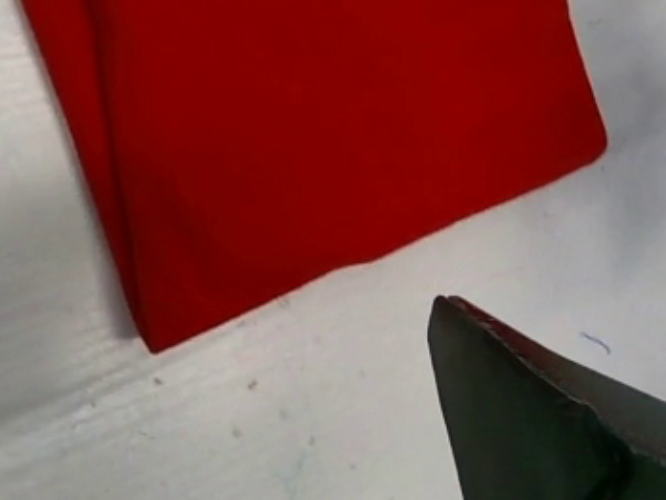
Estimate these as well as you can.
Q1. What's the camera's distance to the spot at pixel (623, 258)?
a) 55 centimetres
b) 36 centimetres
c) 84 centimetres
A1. b

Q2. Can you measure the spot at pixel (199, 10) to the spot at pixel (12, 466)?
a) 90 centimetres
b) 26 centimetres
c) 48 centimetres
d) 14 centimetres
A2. d

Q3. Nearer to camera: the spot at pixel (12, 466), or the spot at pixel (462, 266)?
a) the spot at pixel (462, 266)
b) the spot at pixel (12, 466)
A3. b

